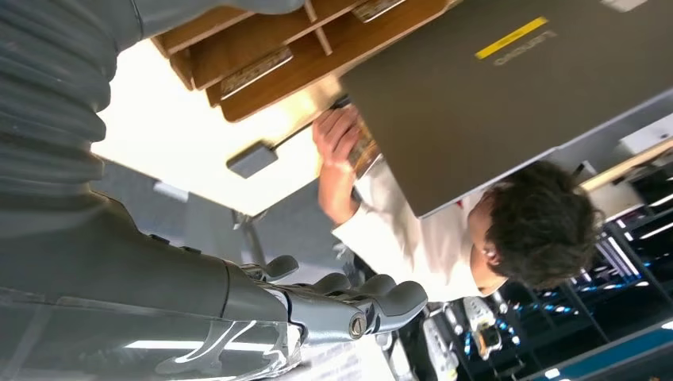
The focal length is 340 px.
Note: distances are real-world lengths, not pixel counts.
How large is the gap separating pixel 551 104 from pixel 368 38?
177 mm

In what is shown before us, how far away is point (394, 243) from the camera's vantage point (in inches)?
31.29

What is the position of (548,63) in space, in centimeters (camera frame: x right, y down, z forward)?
(20.4, -12.5, 32.3)

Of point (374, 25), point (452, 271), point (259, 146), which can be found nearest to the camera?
point (374, 25)

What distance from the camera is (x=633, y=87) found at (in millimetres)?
278

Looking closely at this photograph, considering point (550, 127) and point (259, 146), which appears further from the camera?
point (259, 146)

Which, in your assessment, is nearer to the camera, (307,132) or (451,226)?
(307,132)

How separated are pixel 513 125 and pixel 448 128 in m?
0.057

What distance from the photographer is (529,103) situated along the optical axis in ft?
1.017

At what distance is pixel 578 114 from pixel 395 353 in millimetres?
1749

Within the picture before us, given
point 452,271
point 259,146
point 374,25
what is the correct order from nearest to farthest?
point 374,25
point 259,146
point 452,271

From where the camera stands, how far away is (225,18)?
22.3 centimetres

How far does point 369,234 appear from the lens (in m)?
0.789

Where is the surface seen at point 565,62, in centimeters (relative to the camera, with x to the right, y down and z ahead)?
(21.5, -12.4, 31.6)

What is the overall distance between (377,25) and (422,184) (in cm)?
13.9

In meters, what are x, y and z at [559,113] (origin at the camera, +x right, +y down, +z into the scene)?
(0.194, -0.070, 0.293)

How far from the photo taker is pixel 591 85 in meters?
0.294

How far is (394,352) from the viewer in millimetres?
1785

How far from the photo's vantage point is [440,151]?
324 mm

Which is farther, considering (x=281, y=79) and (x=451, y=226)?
(x=451, y=226)

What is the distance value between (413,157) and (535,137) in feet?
0.343

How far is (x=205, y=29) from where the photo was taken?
22.2 cm

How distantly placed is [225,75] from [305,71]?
6.0cm
